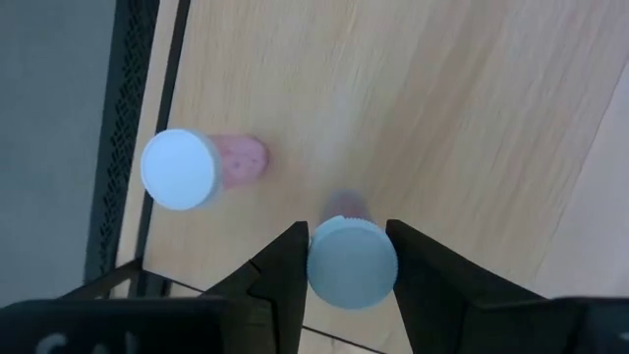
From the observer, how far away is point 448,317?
6.5 cm

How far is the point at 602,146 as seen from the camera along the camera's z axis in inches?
6.91

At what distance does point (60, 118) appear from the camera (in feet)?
3.62

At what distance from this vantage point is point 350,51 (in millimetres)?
146

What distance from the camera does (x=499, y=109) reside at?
13.9cm

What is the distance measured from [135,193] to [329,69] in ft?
0.46

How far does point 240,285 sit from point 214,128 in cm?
11.4

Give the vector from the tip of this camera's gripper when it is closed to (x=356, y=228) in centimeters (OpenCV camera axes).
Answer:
(0.1, -0.6, -2.2)

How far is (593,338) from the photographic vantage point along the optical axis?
0.04m

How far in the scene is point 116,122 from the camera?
0.51m

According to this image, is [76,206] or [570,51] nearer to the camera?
[570,51]

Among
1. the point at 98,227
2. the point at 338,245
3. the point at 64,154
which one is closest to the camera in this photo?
the point at 338,245

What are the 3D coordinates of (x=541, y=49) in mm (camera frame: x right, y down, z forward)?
(95, -55, 133)

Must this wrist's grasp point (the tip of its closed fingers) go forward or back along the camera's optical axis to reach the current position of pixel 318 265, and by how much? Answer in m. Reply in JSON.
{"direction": "back", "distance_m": 0.020}

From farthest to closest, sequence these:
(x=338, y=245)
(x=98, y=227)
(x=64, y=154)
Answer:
(x=64, y=154) → (x=98, y=227) → (x=338, y=245)

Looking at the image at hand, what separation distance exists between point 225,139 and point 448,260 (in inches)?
3.60

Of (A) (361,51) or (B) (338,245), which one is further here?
(A) (361,51)

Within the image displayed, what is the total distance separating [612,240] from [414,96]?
15.0cm

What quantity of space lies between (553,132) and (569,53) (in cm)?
3.3

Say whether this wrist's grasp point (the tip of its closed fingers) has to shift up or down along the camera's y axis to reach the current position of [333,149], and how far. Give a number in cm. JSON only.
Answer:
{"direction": "up", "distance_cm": 3.3}

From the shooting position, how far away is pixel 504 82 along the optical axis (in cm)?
13.7

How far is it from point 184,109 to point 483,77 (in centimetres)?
14.2

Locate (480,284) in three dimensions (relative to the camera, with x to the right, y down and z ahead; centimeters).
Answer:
(3.2, 2.1, 6.3)

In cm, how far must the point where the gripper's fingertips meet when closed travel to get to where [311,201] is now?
5.1

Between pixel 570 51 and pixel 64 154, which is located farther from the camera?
pixel 64 154

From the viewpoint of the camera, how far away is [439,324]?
2.70 inches

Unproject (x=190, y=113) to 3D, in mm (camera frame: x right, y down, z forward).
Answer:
(-65, -34, 161)
